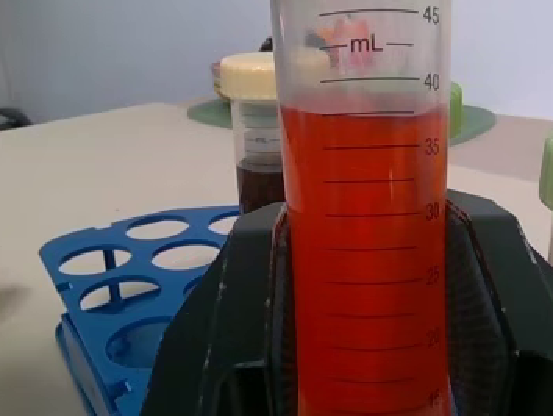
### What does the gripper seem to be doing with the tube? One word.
Holding

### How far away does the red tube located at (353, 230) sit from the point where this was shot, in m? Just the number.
0.086

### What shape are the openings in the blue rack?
The openings in the blue rack are round.

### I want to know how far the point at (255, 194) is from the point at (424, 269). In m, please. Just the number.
0.140

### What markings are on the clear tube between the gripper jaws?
It has black graduation lines with numbers and an mL label.

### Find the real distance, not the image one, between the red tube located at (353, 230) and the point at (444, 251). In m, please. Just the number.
0.020

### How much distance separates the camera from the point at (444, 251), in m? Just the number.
0.098

